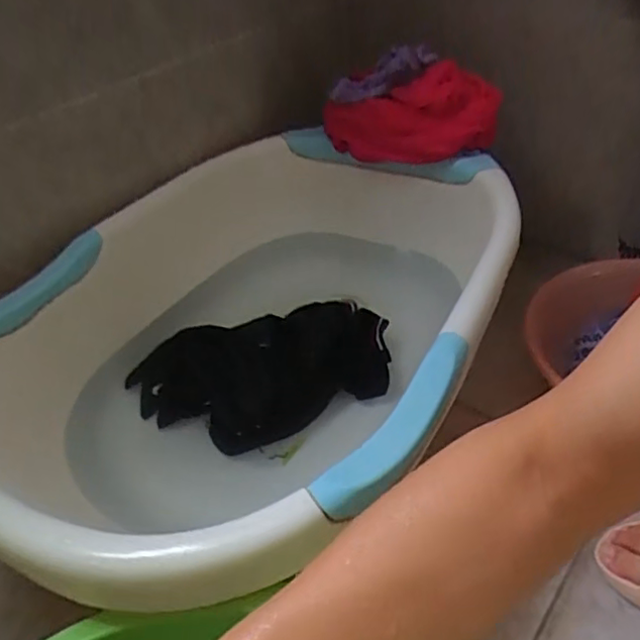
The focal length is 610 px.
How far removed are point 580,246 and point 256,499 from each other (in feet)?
2.244

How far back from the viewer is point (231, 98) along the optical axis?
89.4 cm

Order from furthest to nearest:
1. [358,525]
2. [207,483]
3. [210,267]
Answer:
[210,267] > [207,483] > [358,525]

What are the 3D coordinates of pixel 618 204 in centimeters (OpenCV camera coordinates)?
(48.4, -18.8, 98.5)

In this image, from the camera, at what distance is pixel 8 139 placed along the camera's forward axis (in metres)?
0.659

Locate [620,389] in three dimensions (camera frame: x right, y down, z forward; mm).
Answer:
(129, 30, 261)

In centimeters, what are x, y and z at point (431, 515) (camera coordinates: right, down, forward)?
(5.4, 9.4, 29.4)

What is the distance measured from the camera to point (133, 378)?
762mm

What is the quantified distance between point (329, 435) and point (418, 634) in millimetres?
422

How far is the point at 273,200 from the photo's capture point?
3.089 feet

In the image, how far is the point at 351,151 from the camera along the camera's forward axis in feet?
2.894

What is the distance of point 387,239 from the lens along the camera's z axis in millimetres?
919

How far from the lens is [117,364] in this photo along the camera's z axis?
0.761m

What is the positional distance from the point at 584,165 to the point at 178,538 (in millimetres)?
801

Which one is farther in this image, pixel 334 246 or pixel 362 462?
pixel 334 246

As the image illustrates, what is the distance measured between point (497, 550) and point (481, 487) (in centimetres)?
3.0

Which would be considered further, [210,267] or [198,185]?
[210,267]

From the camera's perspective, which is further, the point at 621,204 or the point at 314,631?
the point at 621,204

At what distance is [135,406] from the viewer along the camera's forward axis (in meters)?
0.733

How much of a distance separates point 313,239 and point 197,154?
0.292 m

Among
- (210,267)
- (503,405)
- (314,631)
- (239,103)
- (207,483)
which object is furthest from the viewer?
(210,267)

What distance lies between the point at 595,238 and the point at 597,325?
22.7 cm

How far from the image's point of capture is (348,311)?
2.670 feet
